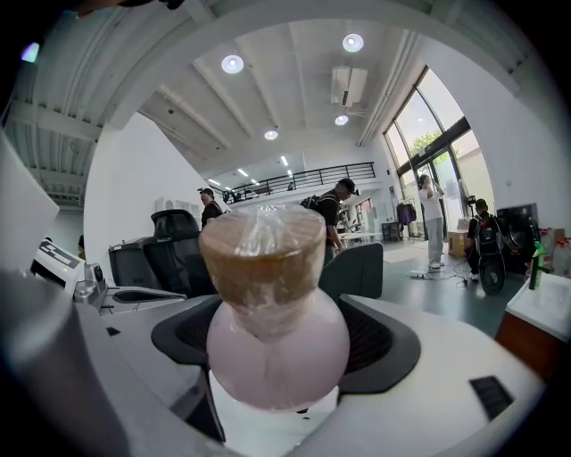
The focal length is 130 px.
Euclidean the spot at x=277, y=169–the spot at x=188, y=256 (cm):
569
distant one of the spot at x=177, y=171, the spot at x=277, y=169:
spot at x=277, y=169
sensor-to-spot at x=167, y=221 distance (cm):
61
depth at the spot at x=188, y=256 (cm):
69
depth reading for the spot at x=374, y=223 (cm):
509
